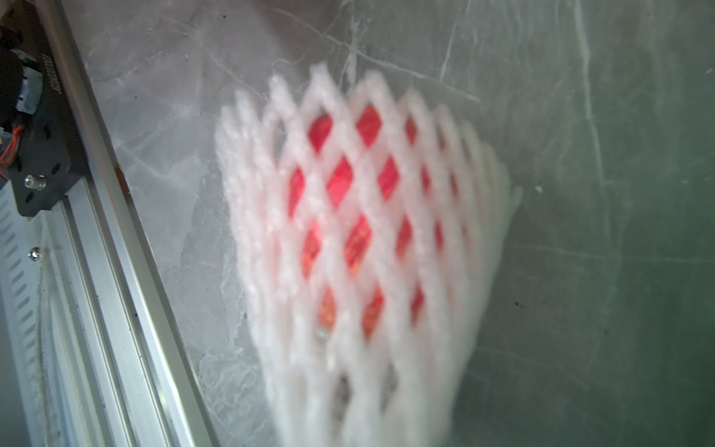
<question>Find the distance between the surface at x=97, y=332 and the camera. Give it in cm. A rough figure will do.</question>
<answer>18 centimeters</answer>
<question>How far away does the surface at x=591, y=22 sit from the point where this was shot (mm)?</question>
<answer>107 millimeters</answer>
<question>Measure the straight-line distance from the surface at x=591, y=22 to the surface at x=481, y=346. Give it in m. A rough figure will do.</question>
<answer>0.14 meters</answer>
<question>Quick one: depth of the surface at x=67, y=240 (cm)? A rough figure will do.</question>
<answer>20 centimeters</answer>
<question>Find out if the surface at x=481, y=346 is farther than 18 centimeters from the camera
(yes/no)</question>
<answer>no</answer>
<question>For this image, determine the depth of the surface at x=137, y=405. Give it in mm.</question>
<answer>159 millimeters</answer>
